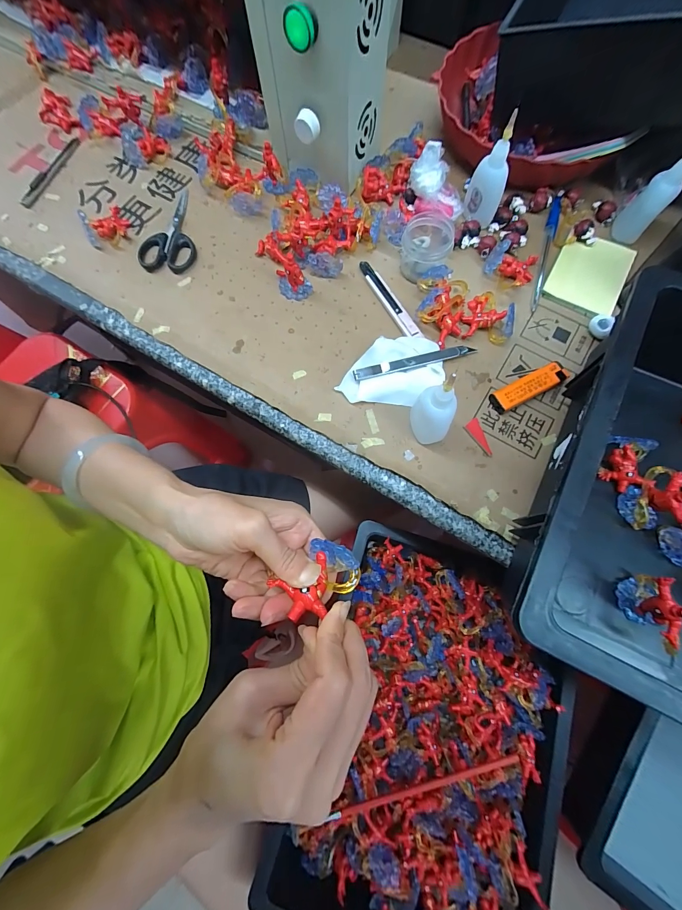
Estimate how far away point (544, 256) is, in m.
0.387
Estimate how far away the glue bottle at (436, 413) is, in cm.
29.4
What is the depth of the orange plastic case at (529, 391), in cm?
34.2
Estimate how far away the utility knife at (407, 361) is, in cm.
35.3
